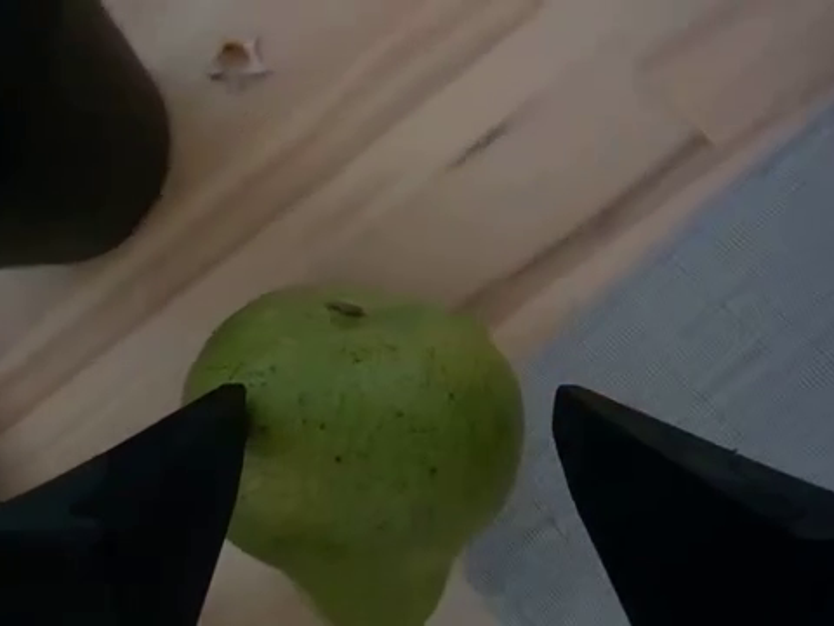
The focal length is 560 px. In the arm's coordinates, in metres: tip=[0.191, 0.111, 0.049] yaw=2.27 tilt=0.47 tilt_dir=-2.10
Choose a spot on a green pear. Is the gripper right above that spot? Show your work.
Green pear: at (364, 426)
Where the gripper would land: (410, 415)
Gap right in the image ≈ -0.010 m
Gap up in the image ≈ -0.002 m
Image right, in the arm's axes = (cos(yaw), sin(yaw)) = (cos(2.27), sin(2.27)) = (-0.644, 0.765)
Image up, in the arm's axes = (-sin(yaw), cos(yaw)) = (-0.765, -0.644)
Move = gap right × image right + gap up × image up = -0.010 × (-0.644, 0.765) + (-0.002) × (-0.765, -0.644) = (0.008, -0.006) m
Target = tip + move = (0.191, 0.111) + (0.008, -0.006) = (0.199, 0.105) m
Distance to move = √(0.008² + (-0.006)²) = 0.010 m
Lined up (within 0.02 m)? 0.010 < 0.02, so yes
